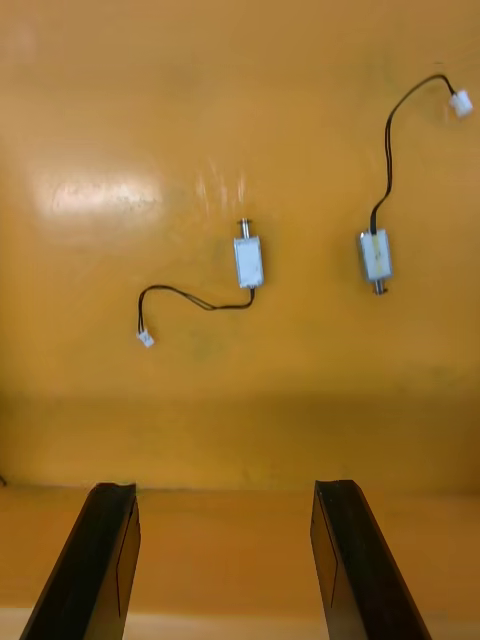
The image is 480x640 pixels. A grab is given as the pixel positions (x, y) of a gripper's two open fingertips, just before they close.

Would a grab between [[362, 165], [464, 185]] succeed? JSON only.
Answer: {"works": false, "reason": "misses"}

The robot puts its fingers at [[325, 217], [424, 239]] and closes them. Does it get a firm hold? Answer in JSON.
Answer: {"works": true}

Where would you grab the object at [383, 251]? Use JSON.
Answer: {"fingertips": [[330, 248], [409, 244]]}

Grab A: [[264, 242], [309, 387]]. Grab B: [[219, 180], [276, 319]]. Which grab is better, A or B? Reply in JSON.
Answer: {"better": "B", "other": "finger_hits_object"}

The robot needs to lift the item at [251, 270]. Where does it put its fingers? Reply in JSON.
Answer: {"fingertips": [[211, 255], [285, 249]]}

